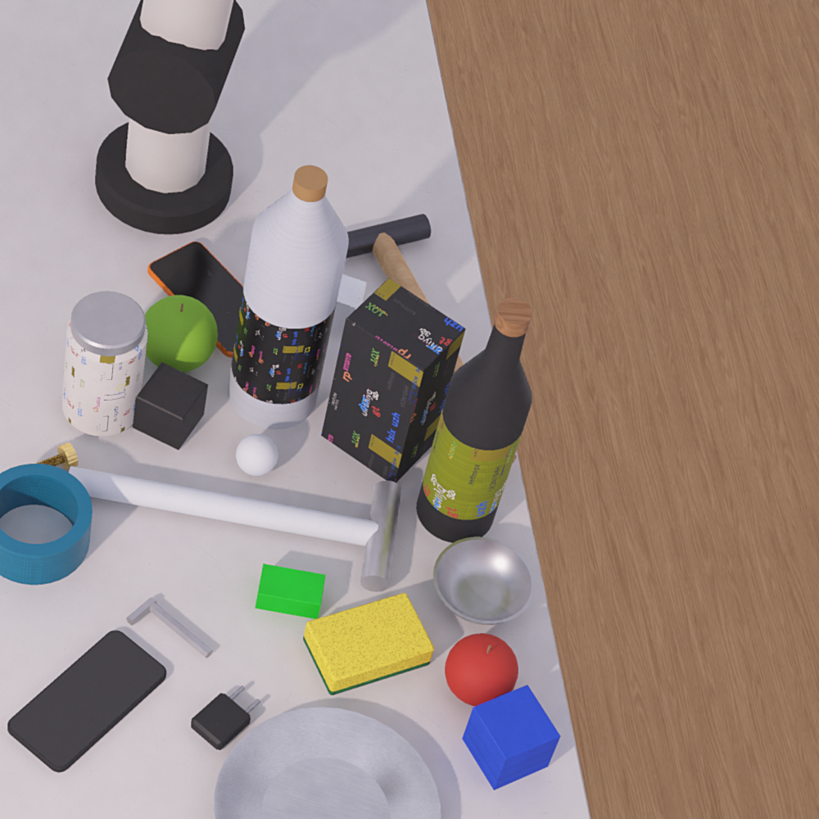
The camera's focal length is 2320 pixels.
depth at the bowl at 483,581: 2.18 m.
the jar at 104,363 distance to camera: 2.13 m.
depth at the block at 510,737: 2.02 m.
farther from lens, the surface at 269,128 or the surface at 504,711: The surface at 269,128.
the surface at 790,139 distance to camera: 3.91 m.
